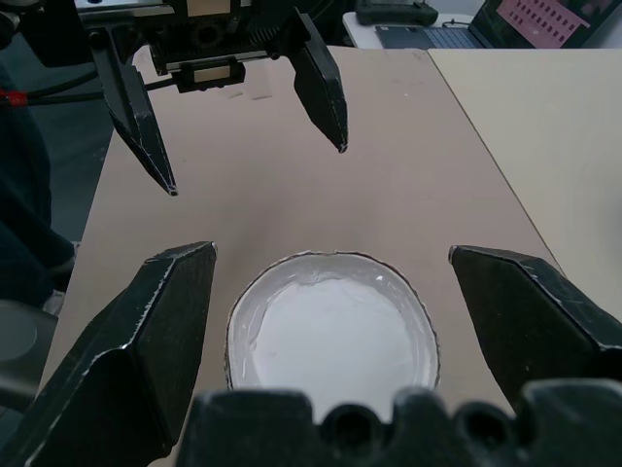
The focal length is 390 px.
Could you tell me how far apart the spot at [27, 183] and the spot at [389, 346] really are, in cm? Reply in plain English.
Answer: distance from the spot at [27, 183] to the spot at [389, 346] is roughly 102 cm
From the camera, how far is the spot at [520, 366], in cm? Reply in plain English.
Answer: The spot at [520, 366] has a depth from the camera of 7 cm.
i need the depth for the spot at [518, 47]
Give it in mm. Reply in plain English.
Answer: The spot at [518, 47] has a depth from the camera of 804 mm.
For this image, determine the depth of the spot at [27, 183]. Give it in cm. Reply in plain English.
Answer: From the viewpoint of this photo, the spot at [27, 183] is 89 cm away.
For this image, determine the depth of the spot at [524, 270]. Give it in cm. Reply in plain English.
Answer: From where the picture was taken, the spot at [524, 270] is about 7 cm away.
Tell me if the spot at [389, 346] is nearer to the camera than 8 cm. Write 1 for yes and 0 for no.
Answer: 0
